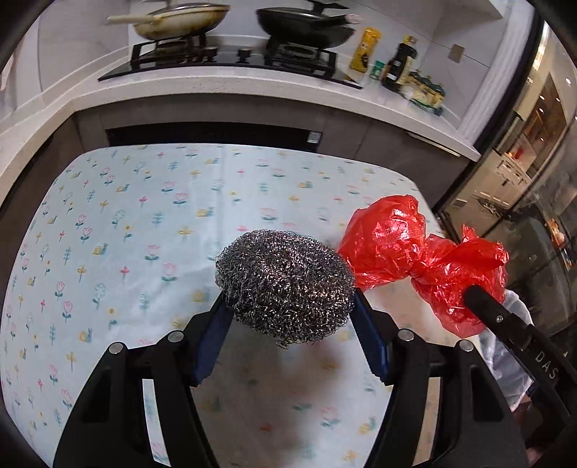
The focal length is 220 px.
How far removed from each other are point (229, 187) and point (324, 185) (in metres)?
0.13

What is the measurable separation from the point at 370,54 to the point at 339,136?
620 mm

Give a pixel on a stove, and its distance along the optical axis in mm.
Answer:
[231,58], 456 mm

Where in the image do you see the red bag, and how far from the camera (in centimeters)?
(415,252), 13.7 centimeters

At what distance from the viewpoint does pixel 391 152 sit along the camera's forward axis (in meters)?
0.59

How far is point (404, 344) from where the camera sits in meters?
0.07

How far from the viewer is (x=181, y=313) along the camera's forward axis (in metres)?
0.17

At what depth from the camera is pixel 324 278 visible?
0.11m

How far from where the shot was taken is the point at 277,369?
0.16 metres

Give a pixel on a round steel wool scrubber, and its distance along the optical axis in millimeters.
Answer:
[285, 283], 98 millimeters

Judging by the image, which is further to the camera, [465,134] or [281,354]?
[465,134]

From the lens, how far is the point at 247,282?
0.10 metres

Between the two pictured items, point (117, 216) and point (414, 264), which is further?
point (117, 216)

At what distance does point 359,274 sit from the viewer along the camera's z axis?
0.518 feet

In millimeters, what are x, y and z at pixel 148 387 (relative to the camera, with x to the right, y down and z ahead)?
(-116, 126, 121)

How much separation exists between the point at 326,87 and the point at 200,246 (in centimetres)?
44.7

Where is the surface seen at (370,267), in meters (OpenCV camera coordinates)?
(0.059, 0.025, 0.153)

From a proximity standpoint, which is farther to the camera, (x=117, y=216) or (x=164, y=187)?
(x=164, y=187)

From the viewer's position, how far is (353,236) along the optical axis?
160mm

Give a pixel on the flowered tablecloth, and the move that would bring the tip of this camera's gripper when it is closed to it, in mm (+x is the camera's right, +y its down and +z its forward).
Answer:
(144,223), offset (-163, -46, 82)

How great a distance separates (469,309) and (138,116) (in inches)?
26.09
